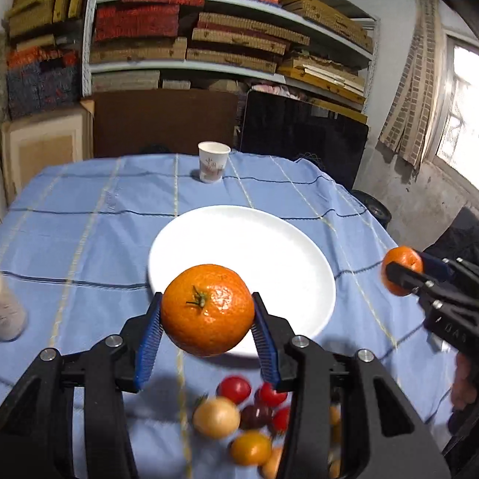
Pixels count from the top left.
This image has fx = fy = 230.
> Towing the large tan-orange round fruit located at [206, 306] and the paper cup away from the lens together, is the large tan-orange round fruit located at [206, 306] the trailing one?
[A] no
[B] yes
[B]
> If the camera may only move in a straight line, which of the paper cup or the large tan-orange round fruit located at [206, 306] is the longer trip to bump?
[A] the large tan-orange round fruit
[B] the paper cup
[B]
